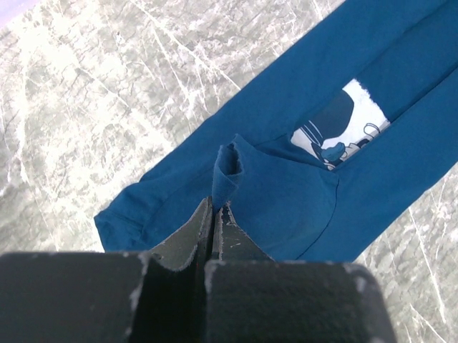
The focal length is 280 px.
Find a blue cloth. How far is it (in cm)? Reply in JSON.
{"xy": [317, 204], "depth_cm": 30.7}
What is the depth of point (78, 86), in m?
0.320
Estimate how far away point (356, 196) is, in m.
0.327
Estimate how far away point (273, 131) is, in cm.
32.4
